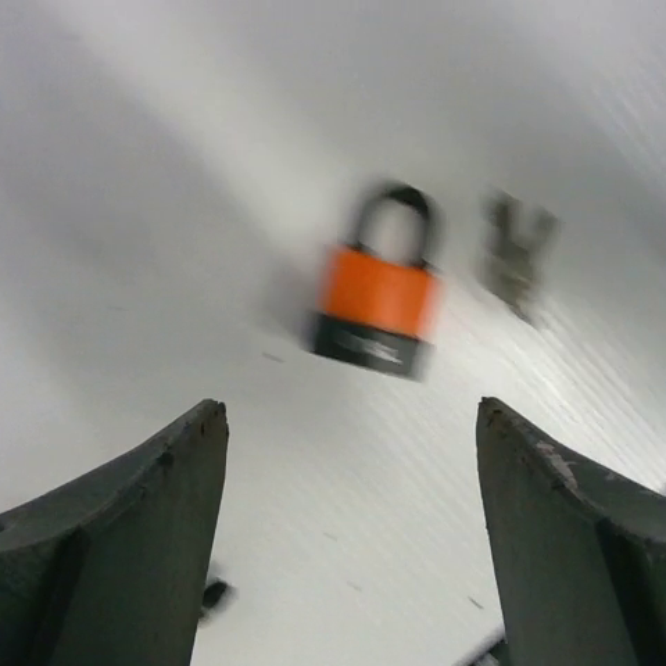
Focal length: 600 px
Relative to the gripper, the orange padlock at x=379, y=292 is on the right.
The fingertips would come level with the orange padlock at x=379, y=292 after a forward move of 3.0 inches.
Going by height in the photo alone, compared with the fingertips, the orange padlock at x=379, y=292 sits higher.
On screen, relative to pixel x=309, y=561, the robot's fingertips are higher.
